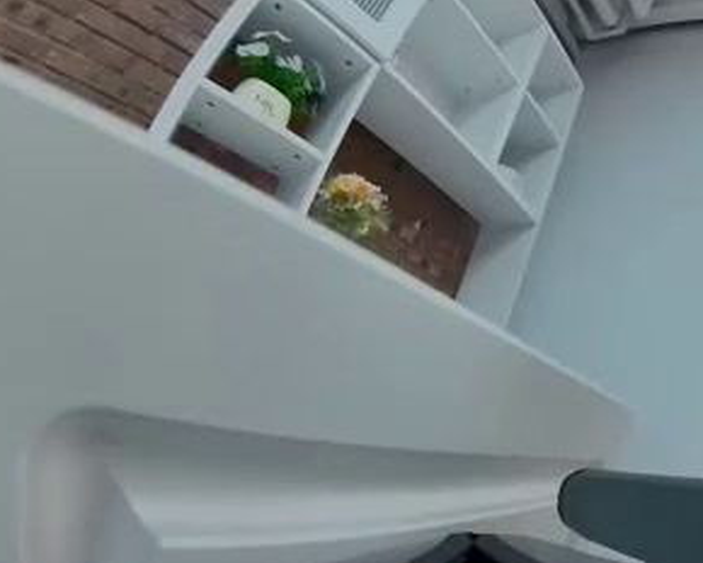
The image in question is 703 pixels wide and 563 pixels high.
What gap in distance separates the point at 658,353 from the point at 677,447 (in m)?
0.322

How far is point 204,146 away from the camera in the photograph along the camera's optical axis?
91.4cm

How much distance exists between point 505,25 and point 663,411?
1.433m

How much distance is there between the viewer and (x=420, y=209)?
127.8 cm

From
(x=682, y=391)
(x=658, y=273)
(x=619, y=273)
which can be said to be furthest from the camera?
(x=619, y=273)

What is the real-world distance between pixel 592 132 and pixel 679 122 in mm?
404

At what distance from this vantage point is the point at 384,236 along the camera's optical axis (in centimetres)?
121.3

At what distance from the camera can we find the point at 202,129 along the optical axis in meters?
0.803

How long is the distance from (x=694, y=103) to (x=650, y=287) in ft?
3.086

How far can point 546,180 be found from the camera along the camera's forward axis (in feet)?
3.771

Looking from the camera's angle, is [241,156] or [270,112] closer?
[270,112]

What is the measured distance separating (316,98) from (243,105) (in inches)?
7.75

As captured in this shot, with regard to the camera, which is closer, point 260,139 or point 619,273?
point 260,139

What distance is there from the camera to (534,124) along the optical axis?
1140 mm

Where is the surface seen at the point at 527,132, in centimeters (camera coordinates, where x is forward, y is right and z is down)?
(118.7, 58.0, -55.4)

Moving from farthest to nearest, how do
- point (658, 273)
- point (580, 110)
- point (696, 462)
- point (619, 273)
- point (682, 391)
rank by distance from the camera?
1. point (580, 110)
2. point (619, 273)
3. point (658, 273)
4. point (682, 391)
5. point (696, 462)

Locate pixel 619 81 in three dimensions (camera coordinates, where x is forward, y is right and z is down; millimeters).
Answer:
(1472, 1237, -1097)

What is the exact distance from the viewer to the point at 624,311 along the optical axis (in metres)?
1.035

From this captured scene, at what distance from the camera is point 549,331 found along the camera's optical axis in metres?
1.236

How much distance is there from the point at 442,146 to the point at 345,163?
29.0 cm

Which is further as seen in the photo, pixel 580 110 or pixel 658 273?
pixel 580 110

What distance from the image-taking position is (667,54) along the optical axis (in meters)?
1.308

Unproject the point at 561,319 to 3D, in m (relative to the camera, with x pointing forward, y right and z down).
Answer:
(1.217, 0.774, 0.120)
